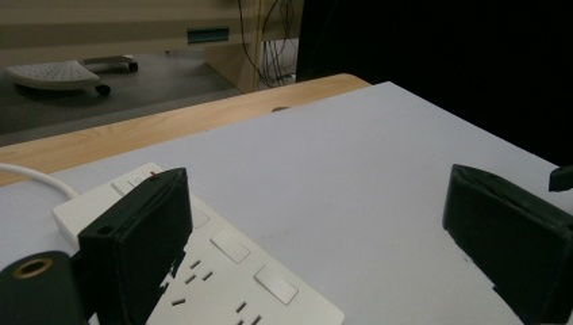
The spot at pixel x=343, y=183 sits 33 centimetres from the camera.
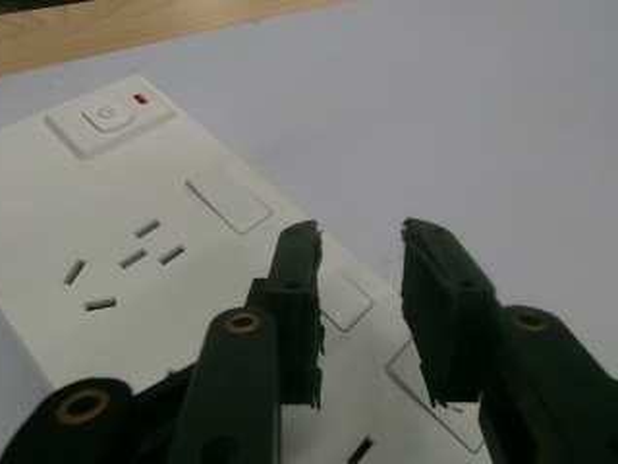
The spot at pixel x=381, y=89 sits 23 centimetres from the camera.
